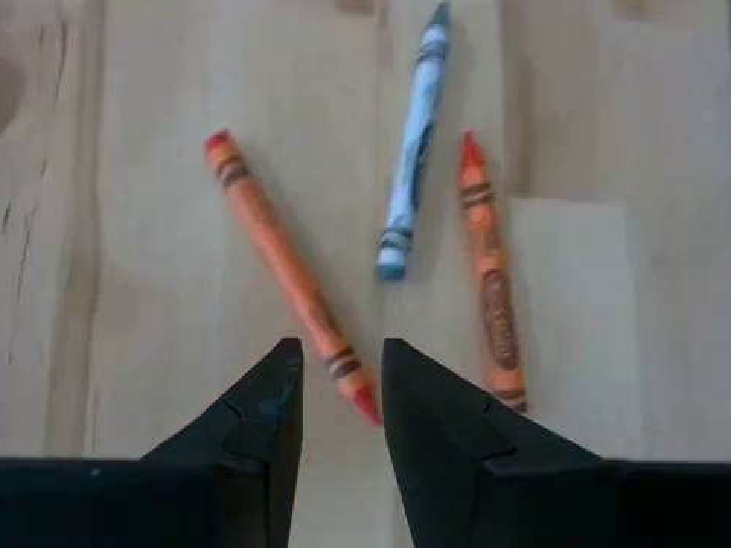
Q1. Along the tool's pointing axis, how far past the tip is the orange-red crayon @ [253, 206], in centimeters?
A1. About 3.9 cm along the axis.

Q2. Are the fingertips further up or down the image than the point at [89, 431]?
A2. In the image, the fingertips appear further up.

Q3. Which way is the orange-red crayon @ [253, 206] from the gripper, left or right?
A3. Going by the photo, left.

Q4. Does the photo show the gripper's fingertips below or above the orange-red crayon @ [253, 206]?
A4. The gripper's fingertips appear below the orange-red crayon @ [253, 206] in the photo.

